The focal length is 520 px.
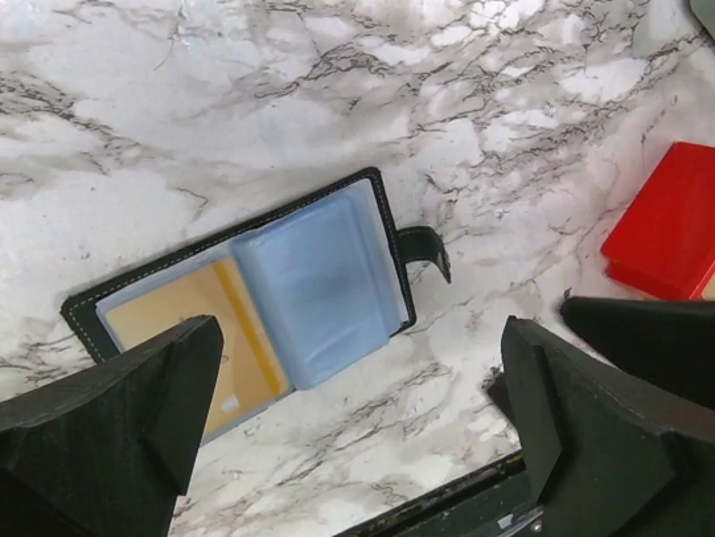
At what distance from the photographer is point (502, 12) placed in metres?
0.27

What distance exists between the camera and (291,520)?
1.101 ft

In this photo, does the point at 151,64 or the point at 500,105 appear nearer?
the point at 151,64

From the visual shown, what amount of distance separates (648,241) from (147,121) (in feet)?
1.06

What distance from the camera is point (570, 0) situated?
0.930ft

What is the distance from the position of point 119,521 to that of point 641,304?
0.708 ft

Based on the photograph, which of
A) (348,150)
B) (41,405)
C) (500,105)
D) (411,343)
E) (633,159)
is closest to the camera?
(41,405)

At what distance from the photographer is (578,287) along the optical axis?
1.256ft

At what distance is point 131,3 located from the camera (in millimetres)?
197

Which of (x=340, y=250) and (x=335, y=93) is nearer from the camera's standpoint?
(x=335, y=93)

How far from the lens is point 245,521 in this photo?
1.044ft

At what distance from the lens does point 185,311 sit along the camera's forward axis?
0.804 ft

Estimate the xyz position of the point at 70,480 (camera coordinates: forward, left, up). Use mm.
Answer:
(81, 44, -33)

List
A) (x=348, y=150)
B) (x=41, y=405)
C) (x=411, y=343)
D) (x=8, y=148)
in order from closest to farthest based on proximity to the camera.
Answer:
(x=41, y=405) < (x=8, y=148) < (x=348, y=150) < (x=411, y=343)

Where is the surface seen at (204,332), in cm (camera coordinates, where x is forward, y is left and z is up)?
(13.9, 4.0, -1.7)

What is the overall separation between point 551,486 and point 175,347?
90mm

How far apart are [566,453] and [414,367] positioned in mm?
233

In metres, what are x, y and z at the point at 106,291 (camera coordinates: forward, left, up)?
(0.229, 0.109, -0.010)

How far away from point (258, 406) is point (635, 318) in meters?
0.19

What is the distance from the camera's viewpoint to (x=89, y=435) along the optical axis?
0.09 meters

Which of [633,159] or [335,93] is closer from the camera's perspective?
[335,93]

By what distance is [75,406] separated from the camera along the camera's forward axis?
0.08 m

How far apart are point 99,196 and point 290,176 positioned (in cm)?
8.2
